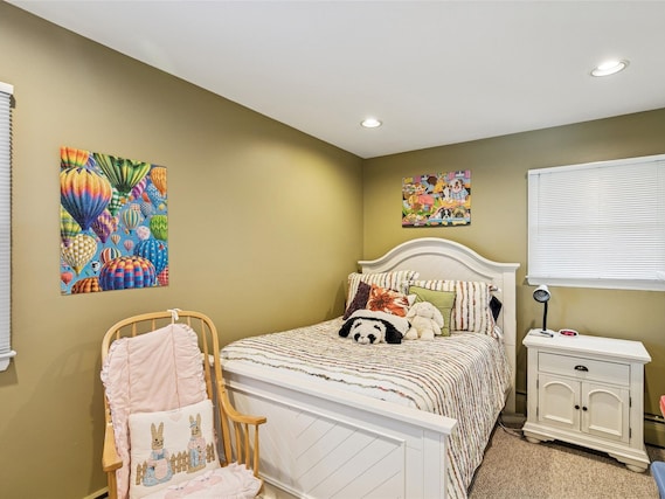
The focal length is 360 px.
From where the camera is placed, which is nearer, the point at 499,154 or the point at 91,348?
the point at 91,348

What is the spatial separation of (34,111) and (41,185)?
34cm

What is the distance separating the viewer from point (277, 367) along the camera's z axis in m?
1.96

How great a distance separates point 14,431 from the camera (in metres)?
1.65

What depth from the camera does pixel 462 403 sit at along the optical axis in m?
1.87

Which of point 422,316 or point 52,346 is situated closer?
point 52,346

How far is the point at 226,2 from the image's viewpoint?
1.59 metres

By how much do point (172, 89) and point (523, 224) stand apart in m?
2.92

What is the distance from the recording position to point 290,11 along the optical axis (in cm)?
162

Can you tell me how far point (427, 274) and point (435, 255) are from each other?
0.20 metres

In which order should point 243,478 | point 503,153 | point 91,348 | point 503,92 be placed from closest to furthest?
1. point 243,478
2. point 91,348
3. point 503,92
4. point 503,153

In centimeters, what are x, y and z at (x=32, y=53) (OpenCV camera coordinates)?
(-139, -91, 172)

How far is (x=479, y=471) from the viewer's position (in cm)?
223

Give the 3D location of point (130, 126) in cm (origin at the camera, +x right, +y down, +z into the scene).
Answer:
(-114, -70, 207)

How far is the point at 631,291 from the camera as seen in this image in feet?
8.65

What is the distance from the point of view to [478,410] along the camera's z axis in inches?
83.0

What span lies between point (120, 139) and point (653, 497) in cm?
361

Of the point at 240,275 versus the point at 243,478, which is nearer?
the point at 243,478

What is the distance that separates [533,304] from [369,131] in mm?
2081

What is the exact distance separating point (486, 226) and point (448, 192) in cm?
50

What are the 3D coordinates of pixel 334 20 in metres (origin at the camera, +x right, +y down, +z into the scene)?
(0.01, -1.08, 1.68)

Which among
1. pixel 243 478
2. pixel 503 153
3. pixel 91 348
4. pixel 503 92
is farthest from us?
pixel 503 153

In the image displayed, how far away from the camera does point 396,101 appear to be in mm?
2536
